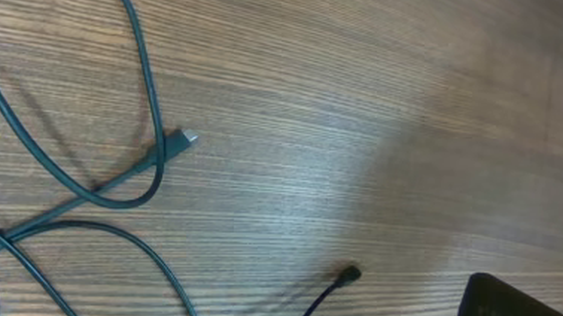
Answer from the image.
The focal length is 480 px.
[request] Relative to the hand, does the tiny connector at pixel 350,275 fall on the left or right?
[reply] Right
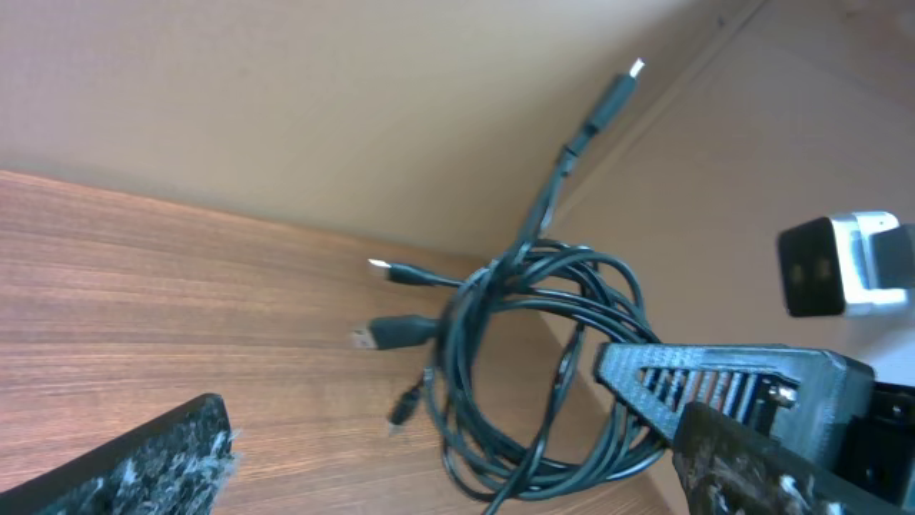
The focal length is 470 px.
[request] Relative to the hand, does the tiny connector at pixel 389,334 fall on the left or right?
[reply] Left
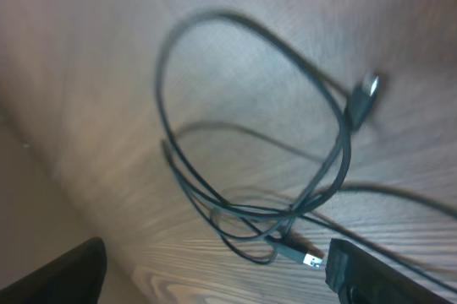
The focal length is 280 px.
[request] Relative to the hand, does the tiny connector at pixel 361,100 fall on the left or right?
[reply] Right
